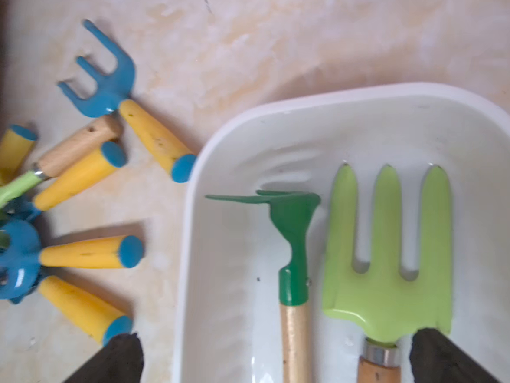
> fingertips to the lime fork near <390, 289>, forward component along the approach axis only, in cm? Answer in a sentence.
The fingertips would draw even with the lime fork near <390, 289> after a forward move of 6.9 centimetres.
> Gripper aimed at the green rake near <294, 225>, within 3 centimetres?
yep
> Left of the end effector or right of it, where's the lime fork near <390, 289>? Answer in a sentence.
The lateral correction needed for the lime fork near <390, 289> is to the right.
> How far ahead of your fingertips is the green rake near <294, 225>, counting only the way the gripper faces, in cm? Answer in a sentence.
Measured along the approach axis, the fingertips are short of the green rake near <294, 225> by 8.4 centimetres.
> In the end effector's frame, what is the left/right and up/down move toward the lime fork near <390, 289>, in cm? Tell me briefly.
Move 6.9 centimetres right and 3.9 centimetres down.
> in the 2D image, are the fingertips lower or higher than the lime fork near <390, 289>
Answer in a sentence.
The fingertips are lower in the 2D image.
